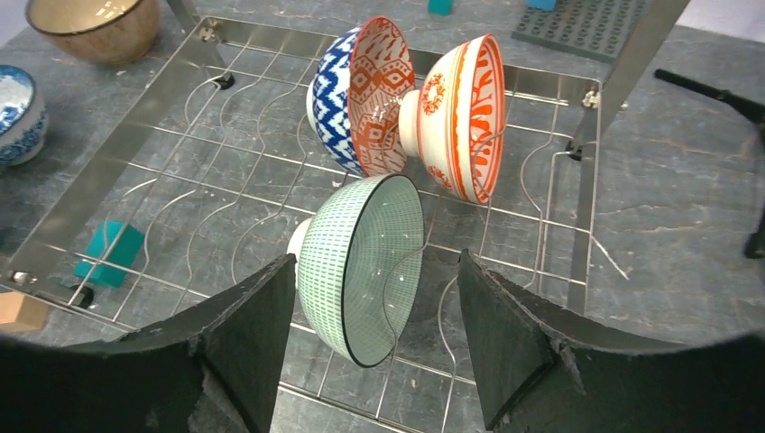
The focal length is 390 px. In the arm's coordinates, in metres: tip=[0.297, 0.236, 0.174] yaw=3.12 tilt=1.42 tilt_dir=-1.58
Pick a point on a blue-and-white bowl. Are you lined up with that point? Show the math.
Blue-and-white bowl: at (20, 134)
Where the gripper would land if lowered straight down: (390, 333)
Offset right in the image ≈ -0.340 m
Offset up in the image ≈ 0.184 m
Image right, in the arm's axes = (cos(yaw), sin(yaw)) = (cos(3.12), sin(3.12)) = (-1.000, 0.022)
Image up, in the arm's axes = (-sin(yaw), cos(yaw)) = (-0.022, -1.000)
Move = offset right × image right + offset up × image up = -0.340 × (-1.000, 0.022) + 0.184 × (-0.022, -1.000) = (0.336, -0.191) m
New position = tip + move = (0.297, 0.236) + (0.336, -0.191) = (0.633, 0.045) m
Length of the move = √(0.336² + (-0.191)²) = 0.386 m
Lined up (within 0.02 m)? 0.386 ≥ 0.02, so no
